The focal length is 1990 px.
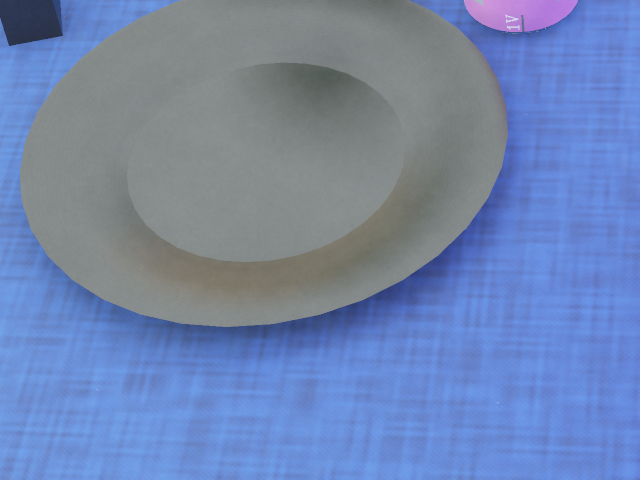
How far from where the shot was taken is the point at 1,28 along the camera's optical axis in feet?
3.869

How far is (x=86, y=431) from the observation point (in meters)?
0.962

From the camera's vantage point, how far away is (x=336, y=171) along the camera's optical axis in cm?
105.6

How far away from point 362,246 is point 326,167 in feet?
0.220

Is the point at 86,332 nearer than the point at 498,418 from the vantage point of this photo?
No

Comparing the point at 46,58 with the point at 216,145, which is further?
the point at 46,58

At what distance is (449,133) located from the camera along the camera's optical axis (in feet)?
3.461

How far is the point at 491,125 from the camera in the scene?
3.434ft

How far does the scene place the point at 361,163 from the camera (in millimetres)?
1058

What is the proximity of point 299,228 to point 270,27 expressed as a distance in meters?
0.154

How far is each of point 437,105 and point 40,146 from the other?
21.7 centimetres

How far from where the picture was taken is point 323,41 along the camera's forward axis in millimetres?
1122

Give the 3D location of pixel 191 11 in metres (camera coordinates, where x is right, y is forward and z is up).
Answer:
(-0.074, 1.142, 0.131)

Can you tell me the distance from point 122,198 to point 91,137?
4.8 cm

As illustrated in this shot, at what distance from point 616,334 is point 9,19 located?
414mm

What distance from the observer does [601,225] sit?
1.012 meters

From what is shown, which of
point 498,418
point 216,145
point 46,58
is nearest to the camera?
point 498,418

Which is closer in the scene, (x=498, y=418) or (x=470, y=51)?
(x=498, y=418)

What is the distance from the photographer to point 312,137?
1076 mm

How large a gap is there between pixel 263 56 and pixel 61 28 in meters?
0.129

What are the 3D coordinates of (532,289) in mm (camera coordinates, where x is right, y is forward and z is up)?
(106, 988, -25)

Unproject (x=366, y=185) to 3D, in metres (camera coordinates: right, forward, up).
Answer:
(0.024, 1.046, 0.029)

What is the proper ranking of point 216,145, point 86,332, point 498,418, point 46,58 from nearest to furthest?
1. point 498,418
2. point 86,332
3. point 216,145
4. point 46,58
